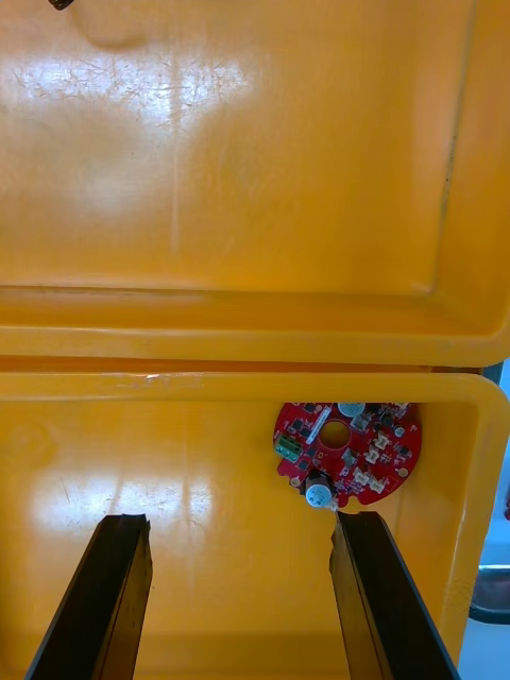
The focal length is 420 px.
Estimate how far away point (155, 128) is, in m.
0.22
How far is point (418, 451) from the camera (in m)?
0.26
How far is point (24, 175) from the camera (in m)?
0.23
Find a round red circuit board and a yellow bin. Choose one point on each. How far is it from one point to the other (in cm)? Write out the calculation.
Round red circuit board: pixel (372, 454), depth ≈ 25.9 cm
Yellow bin: pixel (238, 567), depth ≈ 30.3 cm
Difference across the image ≈ 12.8 cm
Depth difference = 30.3 - 25.9 = 4.4 cm
Distance = √(difference across the image² + depth difference²) = √(12.8² + 4.4²) = 13.5 cm
